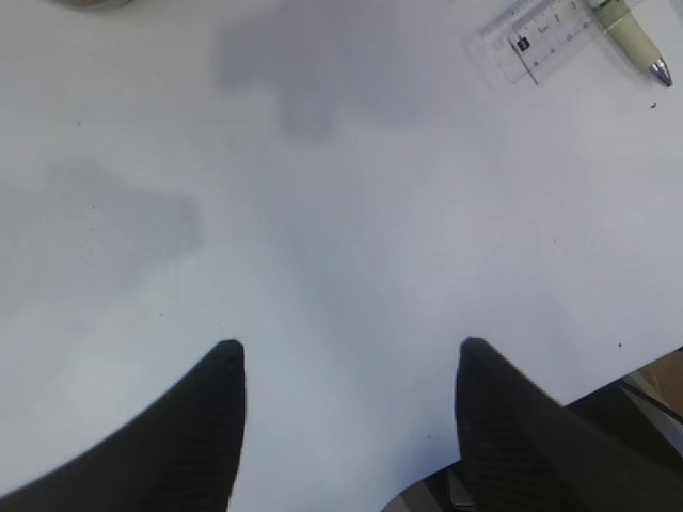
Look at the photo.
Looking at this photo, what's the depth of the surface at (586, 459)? 7.3 centimetres.
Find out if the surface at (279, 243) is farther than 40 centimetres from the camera No.
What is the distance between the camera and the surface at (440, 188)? 25.5 centimetres.
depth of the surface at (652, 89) 26.7 centimetres.
